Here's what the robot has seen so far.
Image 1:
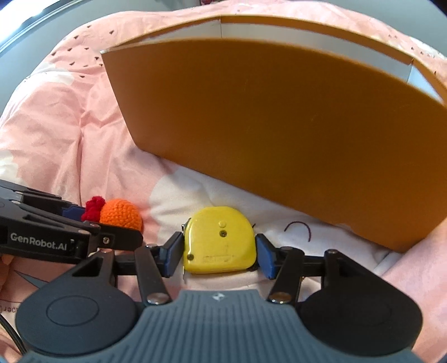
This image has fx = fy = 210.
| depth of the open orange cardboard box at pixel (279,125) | 11 cm |
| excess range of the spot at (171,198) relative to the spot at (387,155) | 10 cm |
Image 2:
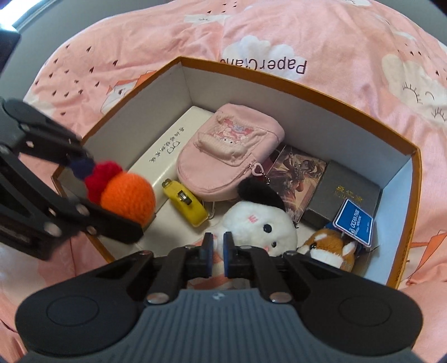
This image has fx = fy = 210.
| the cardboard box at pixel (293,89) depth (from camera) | 18 cm |
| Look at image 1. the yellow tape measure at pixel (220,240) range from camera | 13 cm |
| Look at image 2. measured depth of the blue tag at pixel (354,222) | 16 cm |
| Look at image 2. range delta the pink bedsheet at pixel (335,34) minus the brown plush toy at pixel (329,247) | 8 cm |
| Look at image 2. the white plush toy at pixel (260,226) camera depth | 16 cm |
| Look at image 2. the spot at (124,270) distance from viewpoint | 8 cm |
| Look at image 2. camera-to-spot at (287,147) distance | 25 cm |
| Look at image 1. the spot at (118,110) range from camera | 27 cm |
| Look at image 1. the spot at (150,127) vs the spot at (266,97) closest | The spot at (266,97) |
